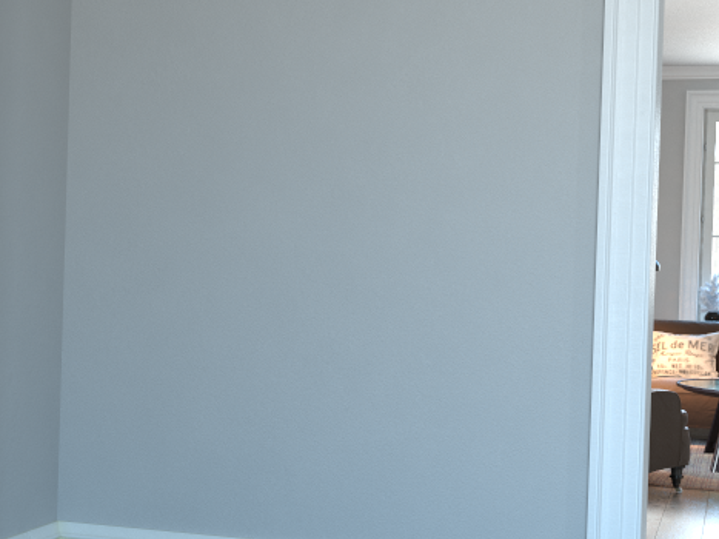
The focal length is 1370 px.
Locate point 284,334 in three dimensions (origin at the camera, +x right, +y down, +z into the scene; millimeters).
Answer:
(-209, 181, 3773)

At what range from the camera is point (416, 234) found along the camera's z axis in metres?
3.68

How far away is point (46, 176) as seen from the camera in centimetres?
384

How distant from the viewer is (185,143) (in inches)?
152

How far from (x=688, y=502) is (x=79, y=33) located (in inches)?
168

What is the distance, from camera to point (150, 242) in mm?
3883

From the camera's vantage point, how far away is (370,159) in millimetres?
3713

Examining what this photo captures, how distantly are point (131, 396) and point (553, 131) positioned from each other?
140cm

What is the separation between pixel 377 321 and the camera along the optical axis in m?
3.70

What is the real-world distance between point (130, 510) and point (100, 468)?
148 mm

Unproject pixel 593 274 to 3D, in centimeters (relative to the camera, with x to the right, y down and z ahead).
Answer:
(60, 1, 355)

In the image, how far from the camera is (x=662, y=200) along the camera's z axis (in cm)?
1057

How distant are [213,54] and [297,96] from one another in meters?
0.28

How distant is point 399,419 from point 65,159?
123cm

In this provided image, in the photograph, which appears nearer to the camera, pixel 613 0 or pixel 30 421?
pixel 613 0

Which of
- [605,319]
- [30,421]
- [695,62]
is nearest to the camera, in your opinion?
[605,319]

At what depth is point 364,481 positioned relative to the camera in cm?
371

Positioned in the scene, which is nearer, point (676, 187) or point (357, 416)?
point (357, 416)

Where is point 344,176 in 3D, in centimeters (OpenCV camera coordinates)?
(-4, -25, 373)

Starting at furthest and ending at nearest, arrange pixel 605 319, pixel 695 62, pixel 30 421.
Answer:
pixel 695 62 > pixel 30 421 > pixel 605 319

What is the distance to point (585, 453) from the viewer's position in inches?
140

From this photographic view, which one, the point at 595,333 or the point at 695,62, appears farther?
the point at 695,62

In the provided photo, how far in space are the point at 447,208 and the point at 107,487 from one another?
4.17ft
